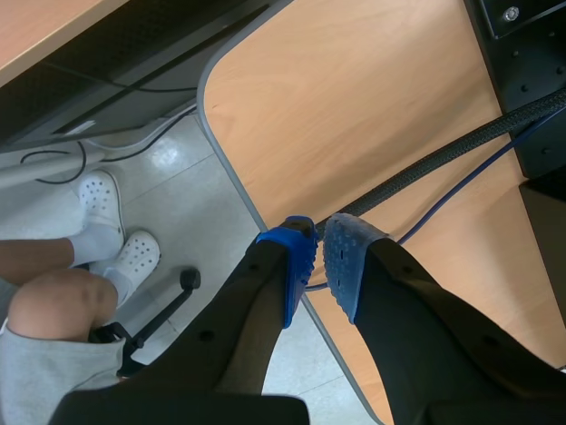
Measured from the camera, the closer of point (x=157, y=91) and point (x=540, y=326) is point (x=540, y=326).
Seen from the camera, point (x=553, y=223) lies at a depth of 30 centimeters.
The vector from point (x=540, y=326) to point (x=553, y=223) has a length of 14 centimeters.
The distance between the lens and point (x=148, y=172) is 113 centimeters.
